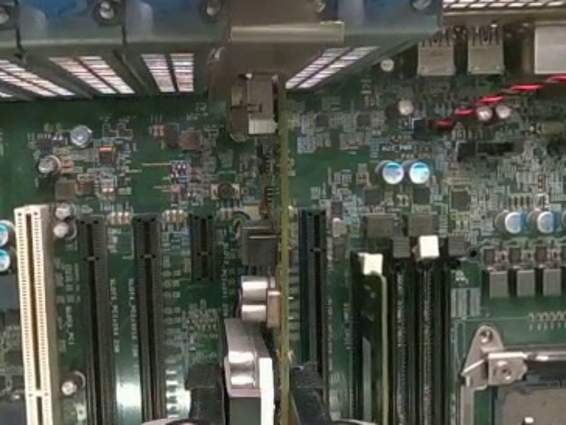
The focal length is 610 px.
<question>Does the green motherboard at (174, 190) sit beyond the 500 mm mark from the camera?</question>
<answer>Nope</answer>
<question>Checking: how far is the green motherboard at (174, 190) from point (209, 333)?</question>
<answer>56 mm</answer>
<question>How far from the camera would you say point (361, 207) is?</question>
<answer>235 mm</answer>
